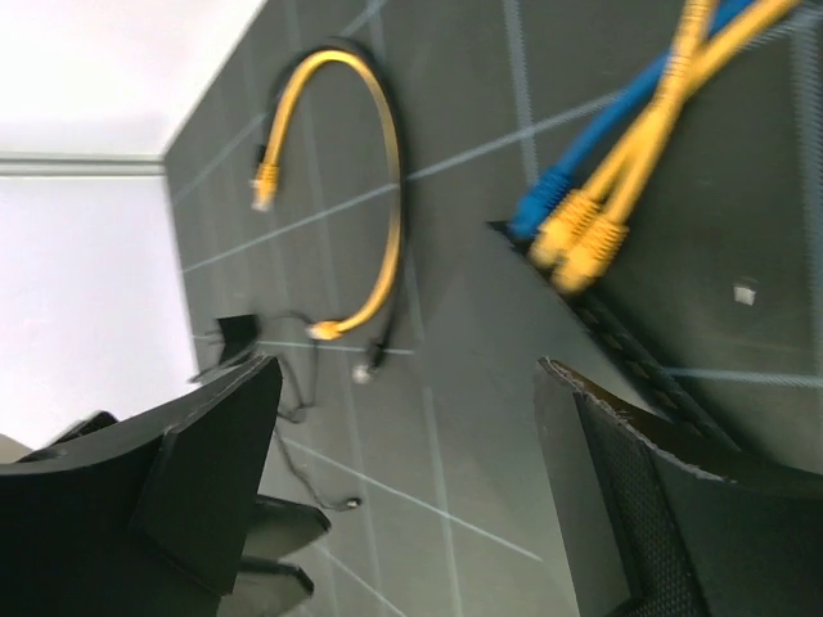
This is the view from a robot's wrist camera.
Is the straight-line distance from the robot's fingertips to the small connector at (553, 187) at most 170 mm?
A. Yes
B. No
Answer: A
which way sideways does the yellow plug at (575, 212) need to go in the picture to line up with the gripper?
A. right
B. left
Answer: B
